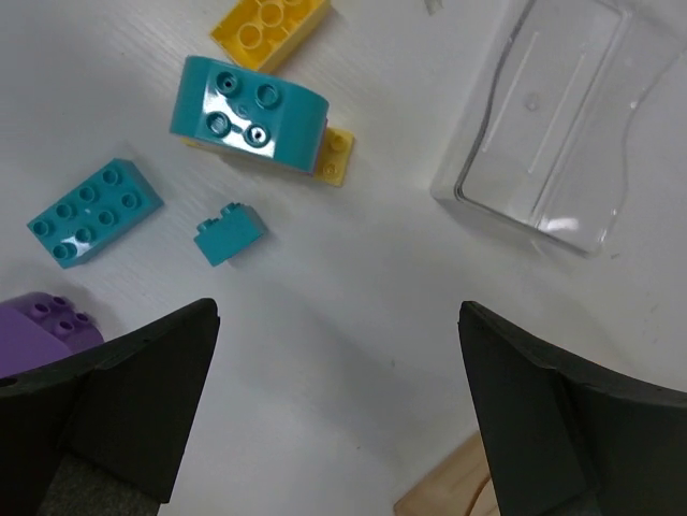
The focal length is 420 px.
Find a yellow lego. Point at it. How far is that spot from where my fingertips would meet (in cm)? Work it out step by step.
Where the fingertips would meet: at (336, 309), depth ≈ 14.9 cm
Yellow lego: at (335, 153), depth ≈ 24.2 cm
Ahead = object depth − fingertip depth = 24.2 − 14.9 = 9.3 cm
Right of the fingertips ≈ -0.4 cm
Down from the fingertips ≈ -7.7 cm
Total distance = √(ahead² + right² + down²) = √(9.3² + (-0.4)² + (-7.7)²) = 12.1 cm
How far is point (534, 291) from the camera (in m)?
0.272
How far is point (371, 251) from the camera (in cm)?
26.2
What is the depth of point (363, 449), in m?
0.280
